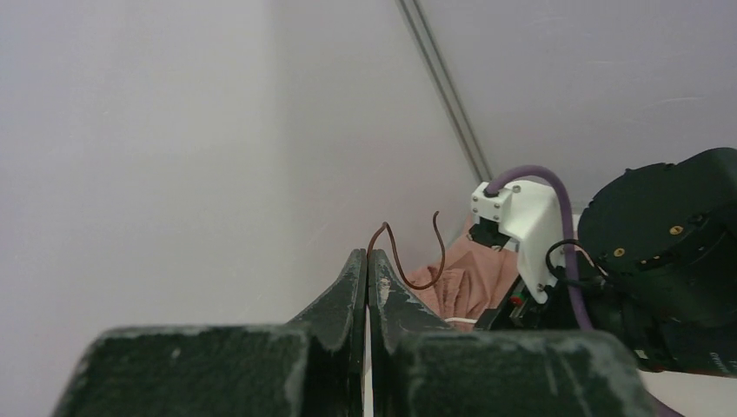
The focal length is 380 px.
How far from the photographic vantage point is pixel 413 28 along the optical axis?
0.692 m

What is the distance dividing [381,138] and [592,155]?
0.376 m

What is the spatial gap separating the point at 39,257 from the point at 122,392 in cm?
48.7

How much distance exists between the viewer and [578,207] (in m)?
0.711

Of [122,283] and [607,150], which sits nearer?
[122,283]

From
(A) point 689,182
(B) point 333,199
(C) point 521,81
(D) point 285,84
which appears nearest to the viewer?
(A) point 689,182

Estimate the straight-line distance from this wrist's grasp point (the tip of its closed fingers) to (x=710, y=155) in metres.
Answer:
0.145

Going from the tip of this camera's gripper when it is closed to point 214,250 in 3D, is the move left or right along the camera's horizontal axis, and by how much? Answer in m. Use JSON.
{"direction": "left", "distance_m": 0.211}

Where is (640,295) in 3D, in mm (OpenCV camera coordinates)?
(121, 39, 169)

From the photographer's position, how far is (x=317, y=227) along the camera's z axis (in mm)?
593

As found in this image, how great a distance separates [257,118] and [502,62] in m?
0.425

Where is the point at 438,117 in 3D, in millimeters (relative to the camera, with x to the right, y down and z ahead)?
(129, -186, 758)

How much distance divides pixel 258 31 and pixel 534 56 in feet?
1.411

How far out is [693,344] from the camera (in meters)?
0.185

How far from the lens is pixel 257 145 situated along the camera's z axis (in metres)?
0.526

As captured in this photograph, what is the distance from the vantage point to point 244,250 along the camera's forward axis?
522 millimetres

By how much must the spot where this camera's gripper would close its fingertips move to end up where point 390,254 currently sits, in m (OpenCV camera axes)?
(0.032, 0.065, 0.547)

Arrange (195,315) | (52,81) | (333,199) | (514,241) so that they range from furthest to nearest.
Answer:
1. (333,199)
2. (195,315)
3. (52,81)
4. (514,241)

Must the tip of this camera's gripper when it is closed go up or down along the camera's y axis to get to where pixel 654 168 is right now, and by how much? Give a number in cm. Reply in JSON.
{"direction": "up", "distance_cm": 3.7}

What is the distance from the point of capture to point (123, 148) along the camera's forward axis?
0.429 meters

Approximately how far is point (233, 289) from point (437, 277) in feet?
0.992

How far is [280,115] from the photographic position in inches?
21.47

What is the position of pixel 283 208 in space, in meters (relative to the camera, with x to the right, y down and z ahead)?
(-0.134, -0.002, 0.555)

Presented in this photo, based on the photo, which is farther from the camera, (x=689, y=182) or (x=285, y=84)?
(x=285, y=84)

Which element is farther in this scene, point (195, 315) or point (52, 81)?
point (195, 315)

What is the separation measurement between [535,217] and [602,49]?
17.64 inches

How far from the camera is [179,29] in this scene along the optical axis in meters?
0.459
